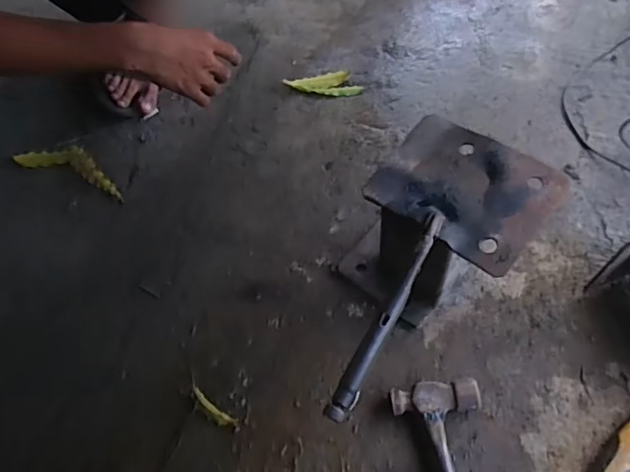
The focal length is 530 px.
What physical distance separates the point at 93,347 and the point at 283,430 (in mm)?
286

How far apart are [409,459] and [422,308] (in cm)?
19.1

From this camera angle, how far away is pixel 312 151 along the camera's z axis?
0.86m

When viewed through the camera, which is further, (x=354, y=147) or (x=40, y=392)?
(x=354, y=147)

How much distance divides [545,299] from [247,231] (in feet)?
1.40

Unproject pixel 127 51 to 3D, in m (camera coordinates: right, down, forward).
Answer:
(-0.209, -0.207, 0.596)

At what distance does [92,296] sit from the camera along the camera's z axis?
0.76 m

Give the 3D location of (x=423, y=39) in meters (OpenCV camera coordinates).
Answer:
(0.198, -0.359, 0.966)

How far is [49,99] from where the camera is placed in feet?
2.89

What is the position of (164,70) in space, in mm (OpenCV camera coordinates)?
(-176, -194, 625)

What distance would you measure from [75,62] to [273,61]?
1.405ft

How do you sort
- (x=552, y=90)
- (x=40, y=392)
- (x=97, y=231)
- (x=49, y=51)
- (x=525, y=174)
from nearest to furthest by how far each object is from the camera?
(x=525, y=174) < (x=49, y=51) < (x=40, y=392) < (x=97, y=231) < (x=552, y=90)

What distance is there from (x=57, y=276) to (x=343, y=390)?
51.4 cm

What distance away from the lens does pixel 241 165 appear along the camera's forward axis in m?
0.85

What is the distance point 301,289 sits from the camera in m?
0.74

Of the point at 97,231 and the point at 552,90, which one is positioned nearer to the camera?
the point at 97,231

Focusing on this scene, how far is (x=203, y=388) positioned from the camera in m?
0.67

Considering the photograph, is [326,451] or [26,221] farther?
[26,221]

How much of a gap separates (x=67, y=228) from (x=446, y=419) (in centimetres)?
60.3

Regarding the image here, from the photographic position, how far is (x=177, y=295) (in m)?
0.74

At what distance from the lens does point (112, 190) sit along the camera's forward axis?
2.746 feet

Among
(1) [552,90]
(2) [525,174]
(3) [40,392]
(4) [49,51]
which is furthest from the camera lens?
(1) [552,90]

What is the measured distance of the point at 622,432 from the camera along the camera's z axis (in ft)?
1.93
